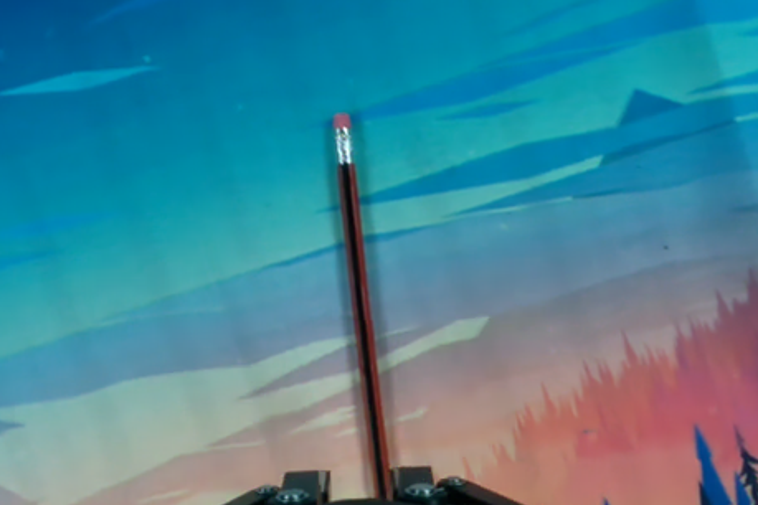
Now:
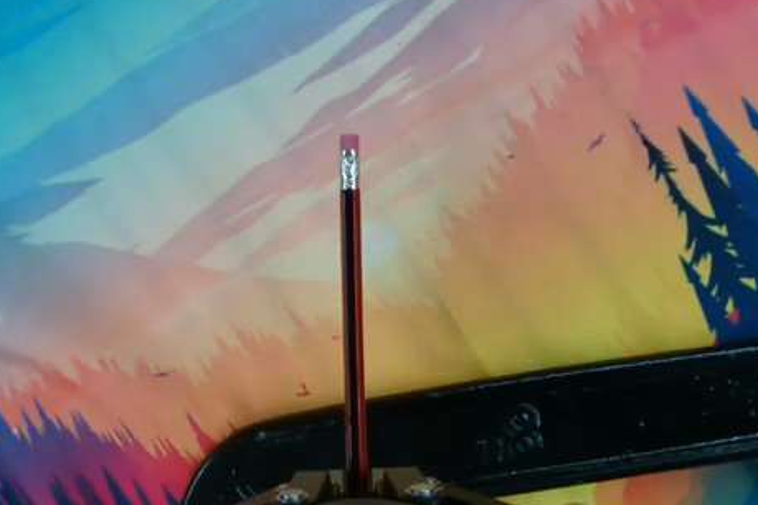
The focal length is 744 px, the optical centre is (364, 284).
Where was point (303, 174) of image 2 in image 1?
[225, 476]
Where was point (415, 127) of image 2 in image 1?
[346, 463]
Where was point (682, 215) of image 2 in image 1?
out of view
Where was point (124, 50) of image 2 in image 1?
[81, 309]
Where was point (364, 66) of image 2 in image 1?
[312, 392]
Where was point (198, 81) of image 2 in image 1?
[147, 360]
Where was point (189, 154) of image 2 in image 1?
[118, 426]
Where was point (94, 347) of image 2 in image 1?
out of view
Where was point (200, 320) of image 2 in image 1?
out of view
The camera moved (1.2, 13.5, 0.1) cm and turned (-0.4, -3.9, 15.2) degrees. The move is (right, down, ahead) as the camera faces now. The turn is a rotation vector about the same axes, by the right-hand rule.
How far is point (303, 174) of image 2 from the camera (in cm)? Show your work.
Same point in image 1: (225, 476)
Lens distortion: small
Corrected for the turn = (225, 476) rotated by (0.4, 3.9, -15.2) degrees = (330, 492)
Shift in y = 492 - 174 = 318 px
Pixels from centre = 492 - 284 = 208 px
Depth = (focal length × move down - pixels from centre × move ahead) / shift = (744 × 13.5 - 208 × 0.1) / 318 = (10044 - 20.8) / 318 = 10023.2 / 318 = 31.5 cm
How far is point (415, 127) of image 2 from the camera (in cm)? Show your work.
Same point in image 1: (346, 463)
Lens distortion: small
Corrected for the turn = (346, 463) rotated by (0.4, 3.9, -15.2) degrees = (443, 450)
Shift in y = 450 - 127 = 323 px
Pixels from centre = 450 - 284 = 166 px
Depth = (focal length × move down - pixels from centre × move ahead) / shift = (744 × 13.5 - 166 × 0.1) / 323 = (10044 - 16.6) / 323 = 10027.4 / 323 = 31.0 cm
